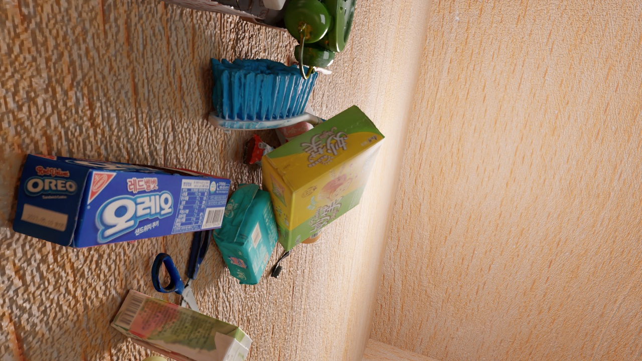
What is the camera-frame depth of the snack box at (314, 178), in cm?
68.0
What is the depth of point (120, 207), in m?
0.366
